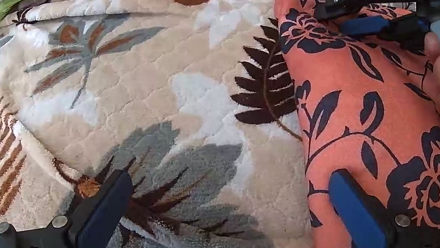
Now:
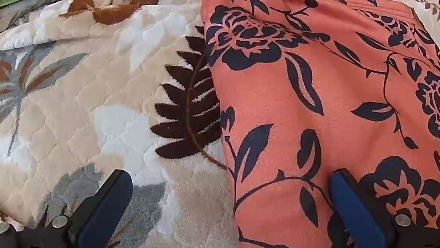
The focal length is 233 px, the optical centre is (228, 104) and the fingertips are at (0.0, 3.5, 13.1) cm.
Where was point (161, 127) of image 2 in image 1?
[240, 97]
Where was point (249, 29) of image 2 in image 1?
[319, 27]
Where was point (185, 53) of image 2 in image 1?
[261, 39]
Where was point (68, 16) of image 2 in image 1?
out of view
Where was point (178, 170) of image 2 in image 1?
[255, 134]
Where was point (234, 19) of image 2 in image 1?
[306, 20]
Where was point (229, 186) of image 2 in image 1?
[302, 148]
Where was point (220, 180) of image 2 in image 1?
[292, 146]
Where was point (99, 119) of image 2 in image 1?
[179, 83]
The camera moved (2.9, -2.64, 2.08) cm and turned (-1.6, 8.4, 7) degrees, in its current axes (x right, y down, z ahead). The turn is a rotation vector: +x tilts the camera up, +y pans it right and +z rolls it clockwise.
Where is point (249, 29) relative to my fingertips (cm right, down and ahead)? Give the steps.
Same point in image 1: (319, 27)
Lens distortion: too large to triangulate
Estimated depth ≈ 14.8 cm
Right of the camera ≈ 1.4 cm
Down from the camera ≈ -5.0 cm
Offset = (right, down, depth) - fingertips = (1.4, -5.0, 14.8) - (0.0, 3.5, 13.1) = (1.4, -8.5, 1.7) cm
Between the fingers? no
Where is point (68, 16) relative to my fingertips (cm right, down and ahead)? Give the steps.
Same point in image 1: out of view, so can't triangulate
Estimated depth ≈ 19.2 cm
Right of the camera ≈ -17.0 cm
Down from the camera ≈ -9.3 cm
Offset = (right, down, depth) - fingertips = (-17.0, -9.3, 19.2) - (0.0, 3.5, 13.1) = (-17.0, -12.8, 6.1) cm
Between the fingers? no
